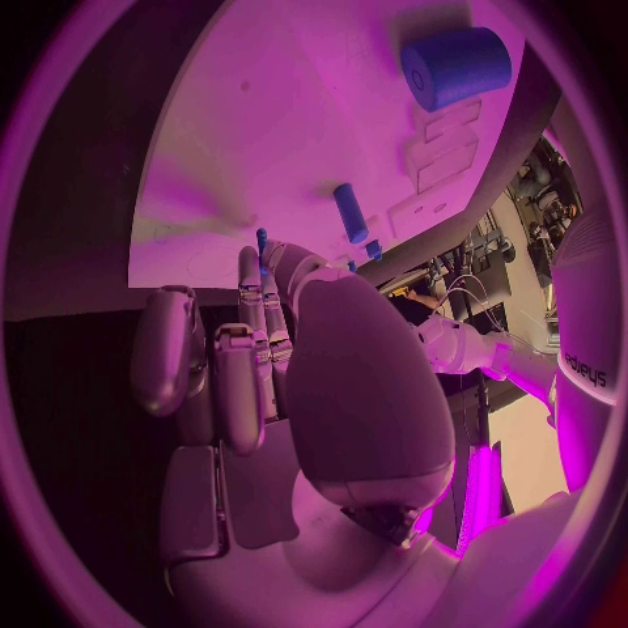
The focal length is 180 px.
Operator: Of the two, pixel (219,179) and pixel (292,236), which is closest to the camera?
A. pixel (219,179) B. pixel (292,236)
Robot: A. pixel (219,179)
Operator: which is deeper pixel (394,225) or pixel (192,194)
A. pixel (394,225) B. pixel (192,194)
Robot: A. pixel (394,225)
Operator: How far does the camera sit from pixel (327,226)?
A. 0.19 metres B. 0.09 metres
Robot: A. 0.19 metres
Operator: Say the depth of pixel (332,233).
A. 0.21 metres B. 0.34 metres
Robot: A. 0.21 metres
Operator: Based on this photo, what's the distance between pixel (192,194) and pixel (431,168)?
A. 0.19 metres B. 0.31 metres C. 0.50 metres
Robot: A. 0.19 metres
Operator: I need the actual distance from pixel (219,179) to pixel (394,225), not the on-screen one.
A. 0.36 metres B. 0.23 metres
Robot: B. 0.23 metres
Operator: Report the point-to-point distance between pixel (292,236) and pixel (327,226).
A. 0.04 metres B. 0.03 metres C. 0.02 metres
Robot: A. 0.04 metres
